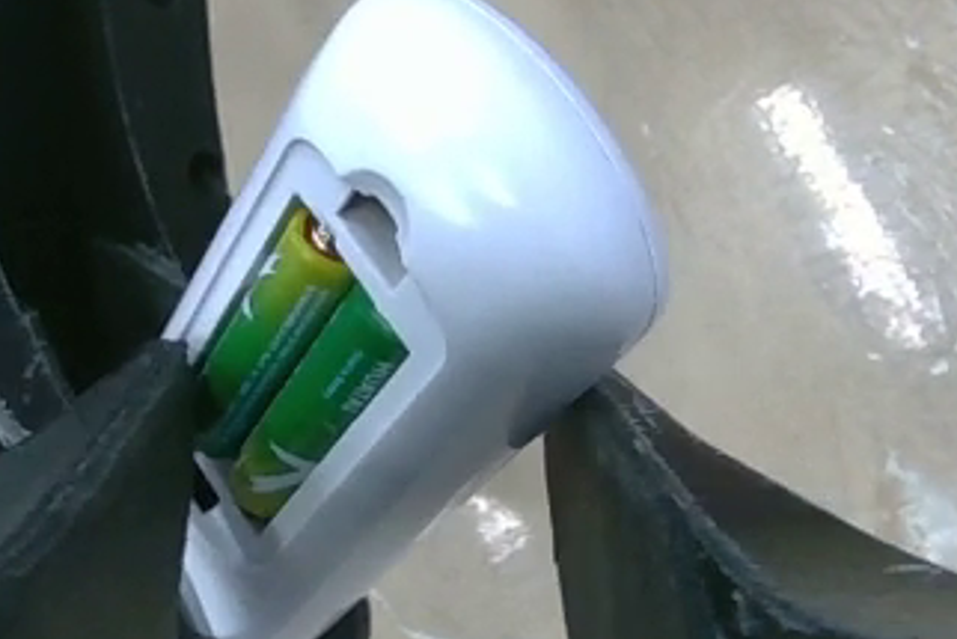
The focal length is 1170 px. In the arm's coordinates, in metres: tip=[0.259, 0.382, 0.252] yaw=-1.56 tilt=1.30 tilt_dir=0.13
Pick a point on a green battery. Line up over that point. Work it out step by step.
Green battery: at (355, 355)
Where the gripper would land: (684, 566)
Error right in the picture ≈ 0.008 m (measured parallel to the ground, though from here the point appears left of the landing spot)
Error up in the picture ≈ -0.006 m (measured parallel to the ground, though from here the point appears above the landing spot)
Picture right, in the arm's axes = (cos(yaw), sin(yaw)) = (cos(-1.56), sin(-1.56)) = (0.011, -1.000)
Picture up, in the arm's axes = (-sin(yaw), cos(yaw)) = (1.000, 0.011)
Move = error right × picture right + error up × picture up = 0.008 × (0.011, -1.000) + (-0.006) × (1.000, 0.011) = (-0.006, -0.008) m
Goal = tip + move = (0.259, 0.382) + (-0.006, -0.008) = (0.253, 0.374) m
Distance to move = √((-0.006)² + (-0.008)²) = 0.010 m
Already lined up (within 0.02 m)? 0.010 < 0.02, so yes
